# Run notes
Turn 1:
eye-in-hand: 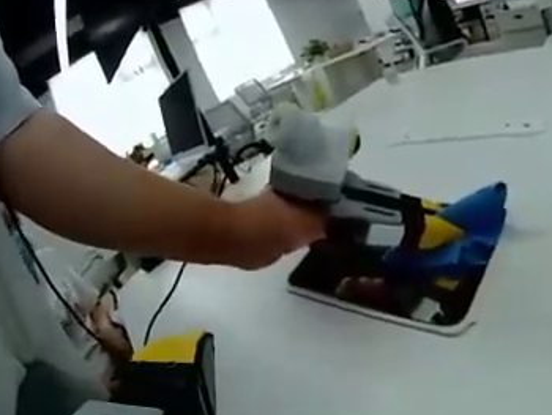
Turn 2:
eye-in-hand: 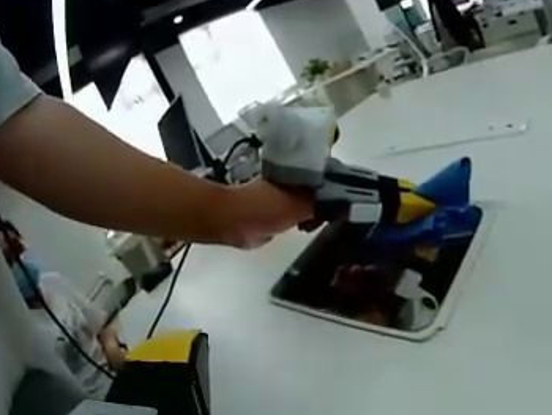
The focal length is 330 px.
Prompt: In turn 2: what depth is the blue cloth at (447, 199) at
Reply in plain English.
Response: Somewhere near 0.301 metres.

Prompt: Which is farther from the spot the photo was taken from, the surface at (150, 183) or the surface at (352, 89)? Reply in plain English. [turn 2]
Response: The farther one is the surface at (352, 89).

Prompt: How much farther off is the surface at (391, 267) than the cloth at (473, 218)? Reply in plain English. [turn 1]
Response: The surface at (391, 267) is farther by 0.054 metres.

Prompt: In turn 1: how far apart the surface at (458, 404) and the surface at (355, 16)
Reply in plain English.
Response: Just about 6.583 metres.

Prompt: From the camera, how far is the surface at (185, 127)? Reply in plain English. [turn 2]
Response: Its depth is about 0.961 metres.

